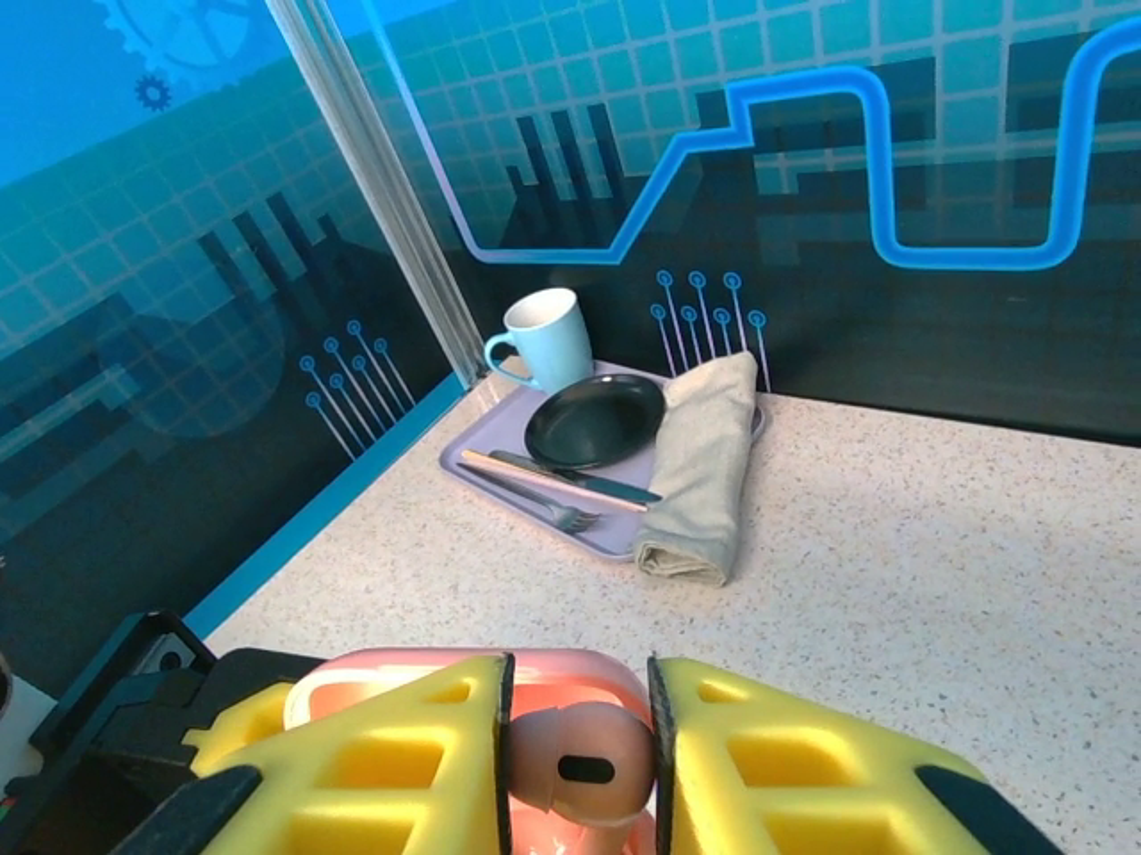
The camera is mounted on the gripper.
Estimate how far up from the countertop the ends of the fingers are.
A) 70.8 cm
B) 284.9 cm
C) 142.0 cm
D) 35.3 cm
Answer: D
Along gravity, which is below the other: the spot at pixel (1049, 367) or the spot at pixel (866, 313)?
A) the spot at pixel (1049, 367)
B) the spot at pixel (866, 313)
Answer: A
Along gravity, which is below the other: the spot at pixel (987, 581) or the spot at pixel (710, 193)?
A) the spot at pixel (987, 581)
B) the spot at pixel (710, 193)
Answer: A
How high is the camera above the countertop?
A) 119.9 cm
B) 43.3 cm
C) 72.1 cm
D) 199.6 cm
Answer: B
